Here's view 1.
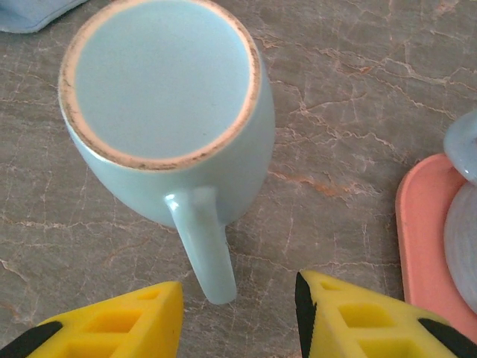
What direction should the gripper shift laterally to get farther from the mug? left
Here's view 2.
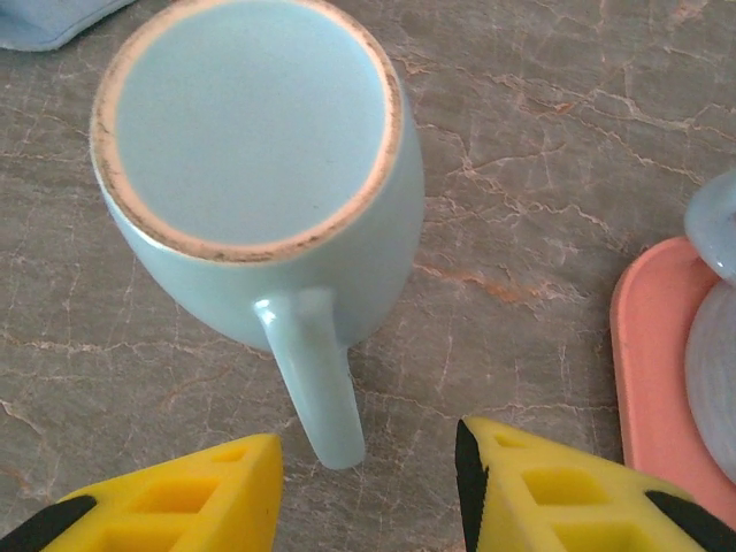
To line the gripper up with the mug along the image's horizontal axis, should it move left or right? right
